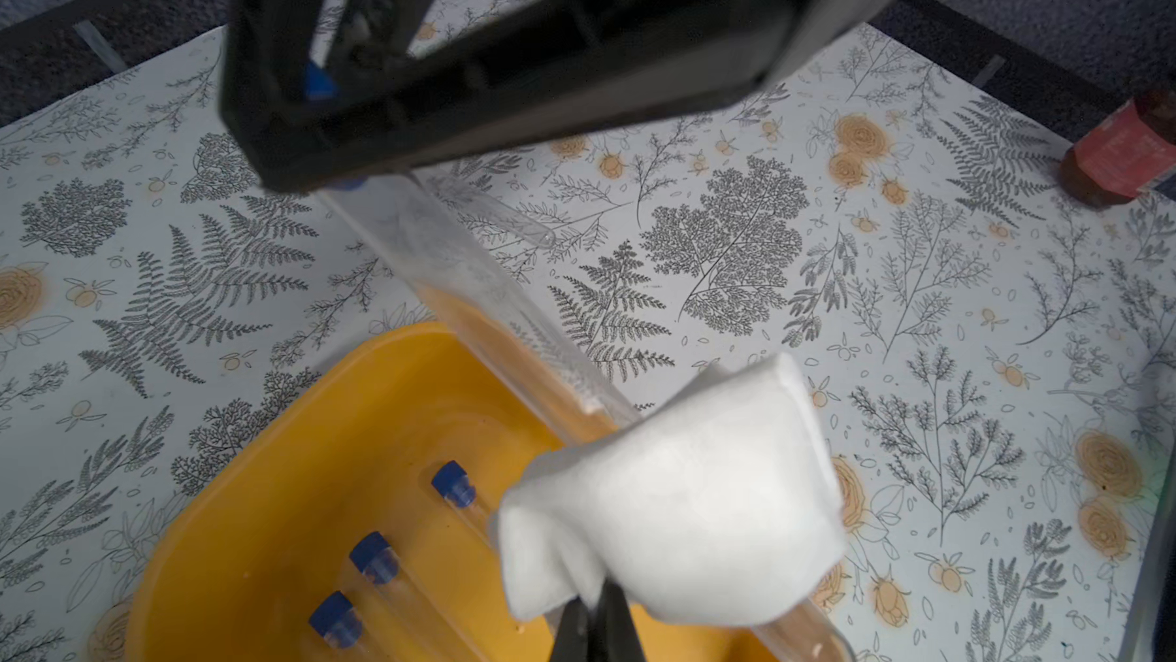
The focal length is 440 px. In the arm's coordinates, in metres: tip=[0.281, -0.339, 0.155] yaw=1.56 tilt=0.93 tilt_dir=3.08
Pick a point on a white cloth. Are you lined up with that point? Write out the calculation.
White cloth: at (750, 513)
Going straight down, the gripper lands at: (569, 595)
Gap right in the picture ≈ 0.026 m
Gap up in the picture ≈ 0.013 m
Picture right, in the arm's axes = (cos(yaw), sin(yaw)) = (cos(1.56), sin(1.56)) = (0.011, 1.000)
Picture up, in the arm's axes = (-sin(yaw), cos(yaw)) = (-1.000, 0.011)
Move = gap right × picture right + gap up × picture up = 0.026 × (0.011, 1.000) + 0.013 × (-1.000, 0.011) = (-0.013, 0.026) m
Goal = tip + move = (0.281, -0.339) + (-0.013, 0.026) = (0.268, -0.313) m
Distance to move = √((-0.013)² + 0.026²) = 0.029 m
Lined up (within 0.02 m)? 0.029 ≥ 0.02, so no
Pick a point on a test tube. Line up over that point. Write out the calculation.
Test tube: at (336, 622)
Going straight down, the gripper lands at: (569, 595)
Gap right in the picture ≈ -0.102 m
Gap up in the picture ≈ -0.010 m
Picture right, in the arm's axes = (cos(yaw), sin(yaw)) = (cos(1.56), sin(1.56)) = (0.011, 1.000)
Picture up, in the arm's axes = (-sin(yaw), cos(yaw)) = (-1.000, 0.011)
Move = gap right × picture right + gap up × picture up = -0.102 × (0.011, 1.000) + (-0.010) × (-1.000, 0.011) = (0.009, -0.102) m
Goal = tip + move = (0.281, -0.339) + (0.009, -0.102) = (0.290, -0.441) m
Distance to move = √(0.009² + (-0.102)²) = 0.102 m
Lined up already (within 0.02 m)? 0.102 ≥ 0.02, so no
